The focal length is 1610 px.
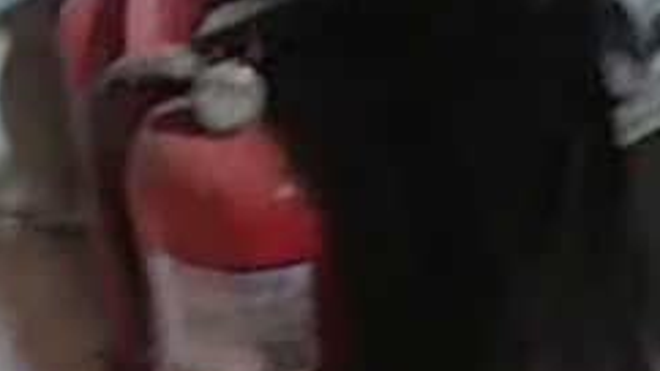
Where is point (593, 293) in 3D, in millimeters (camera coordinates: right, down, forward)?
(132, 54, 801)

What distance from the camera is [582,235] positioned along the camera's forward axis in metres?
0.77

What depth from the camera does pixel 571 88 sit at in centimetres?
66.1

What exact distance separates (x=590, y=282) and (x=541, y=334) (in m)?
0.06

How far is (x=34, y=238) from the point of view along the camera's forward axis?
1067 mm

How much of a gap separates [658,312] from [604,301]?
0.04m

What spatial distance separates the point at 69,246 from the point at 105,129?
0.433 feet

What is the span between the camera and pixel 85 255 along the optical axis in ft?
3.49

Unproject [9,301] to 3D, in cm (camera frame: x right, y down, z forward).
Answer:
(-21.7, 7.9, 112.1)

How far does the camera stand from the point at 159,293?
88.7 cm

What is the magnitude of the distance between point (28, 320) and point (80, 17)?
0.25m

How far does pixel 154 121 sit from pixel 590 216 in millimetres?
227

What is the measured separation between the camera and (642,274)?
2.506 ft

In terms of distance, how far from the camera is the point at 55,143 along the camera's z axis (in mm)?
1019

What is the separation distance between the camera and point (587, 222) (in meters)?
0.76

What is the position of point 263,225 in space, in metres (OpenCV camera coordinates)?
(-0.034, 0.020, 0.829)

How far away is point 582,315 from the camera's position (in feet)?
2.68
